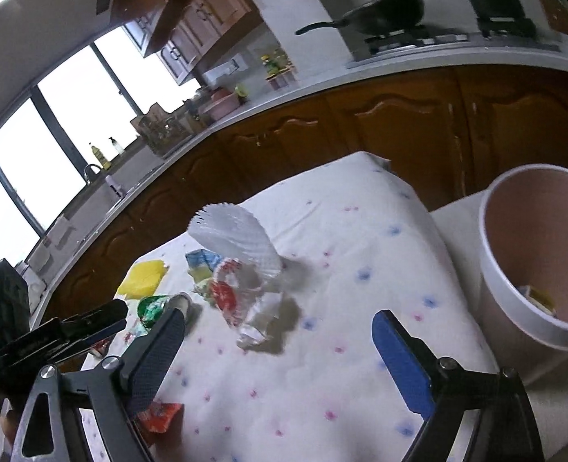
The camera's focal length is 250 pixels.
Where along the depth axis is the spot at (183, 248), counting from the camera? 0.52 m.
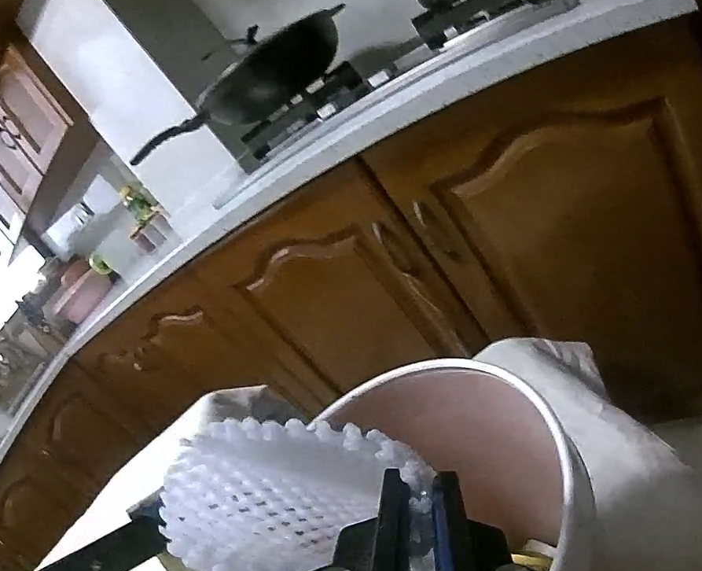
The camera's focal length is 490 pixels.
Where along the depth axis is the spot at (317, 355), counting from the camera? 0.96 m.
